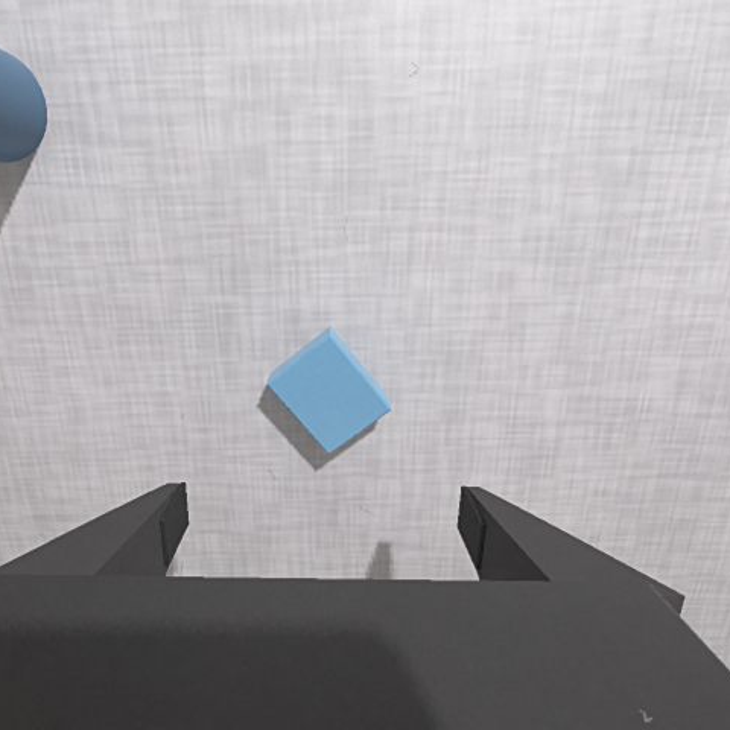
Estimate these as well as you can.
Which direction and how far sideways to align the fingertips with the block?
right by 2mm
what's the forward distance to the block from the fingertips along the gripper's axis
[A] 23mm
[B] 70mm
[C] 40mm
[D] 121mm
C
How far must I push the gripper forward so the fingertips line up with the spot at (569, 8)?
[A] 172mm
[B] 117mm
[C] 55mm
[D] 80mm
C
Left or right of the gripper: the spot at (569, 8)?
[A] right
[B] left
A
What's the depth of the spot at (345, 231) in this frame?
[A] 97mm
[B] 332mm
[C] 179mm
C
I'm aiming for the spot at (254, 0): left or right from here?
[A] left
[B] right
A
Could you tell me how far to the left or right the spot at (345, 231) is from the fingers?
right by 9mm
